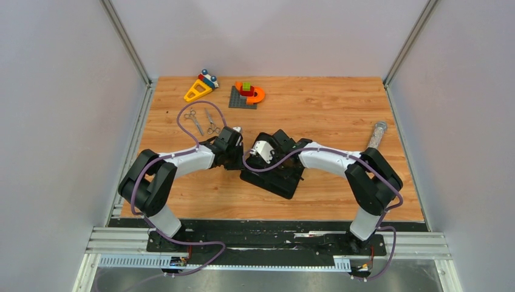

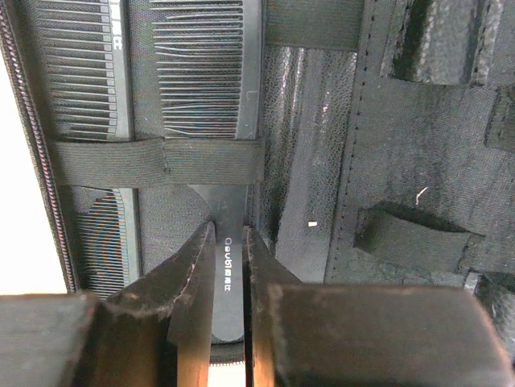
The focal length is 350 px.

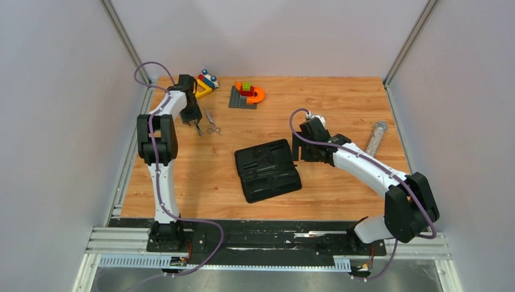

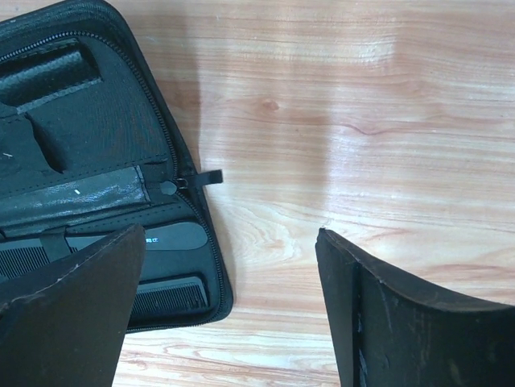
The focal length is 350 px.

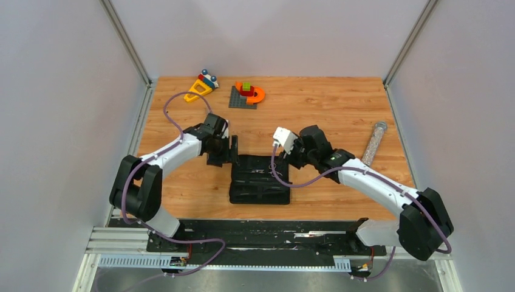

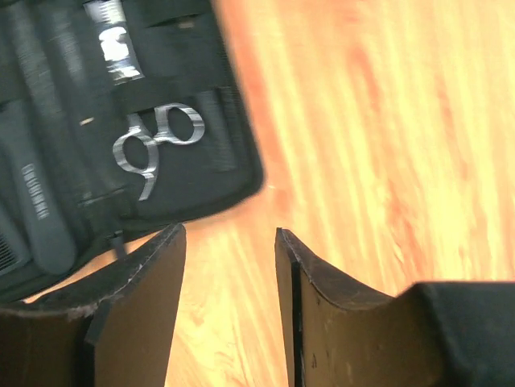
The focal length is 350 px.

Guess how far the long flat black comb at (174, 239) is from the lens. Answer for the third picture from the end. 8.8 inches.
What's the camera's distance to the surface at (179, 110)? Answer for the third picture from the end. 8.3 inches.
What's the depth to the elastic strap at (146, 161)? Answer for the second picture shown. 5.1 inches.
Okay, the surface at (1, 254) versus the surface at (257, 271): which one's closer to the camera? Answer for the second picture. The surface at (257, 271).
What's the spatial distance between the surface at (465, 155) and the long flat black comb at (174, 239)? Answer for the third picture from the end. 7.3 inches.
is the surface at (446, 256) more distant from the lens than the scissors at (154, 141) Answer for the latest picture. Yes.
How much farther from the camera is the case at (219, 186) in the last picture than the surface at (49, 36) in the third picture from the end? 3.3 inches.
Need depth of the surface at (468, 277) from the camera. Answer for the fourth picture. 9.1 inches.
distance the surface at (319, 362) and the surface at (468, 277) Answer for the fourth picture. 4.7 inches.
